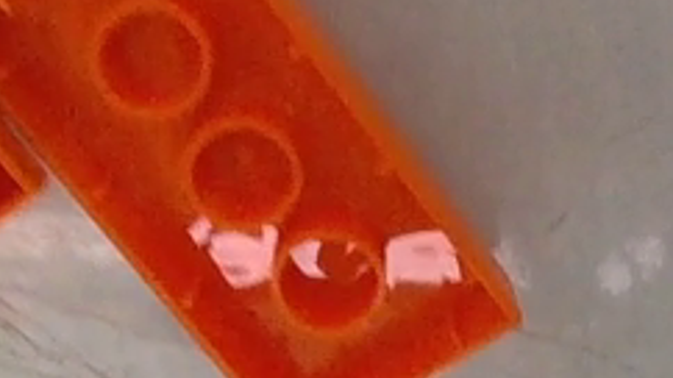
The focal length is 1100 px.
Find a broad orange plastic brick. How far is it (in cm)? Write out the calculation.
Location: (151, 54)
Opposite edges: (126, 252), (356, 81)
Size in pixels = sqrt((356 - 126)**2 + (252 - 81)**2) = 287 px
Physical size ~ 3.1 cm
Depth = focal length * physical size / size in pixels = 1100 * 3.1 / 287 = 11.9 cm
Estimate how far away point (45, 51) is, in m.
0.114
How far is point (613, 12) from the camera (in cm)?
12.7
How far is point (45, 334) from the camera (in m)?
0.137
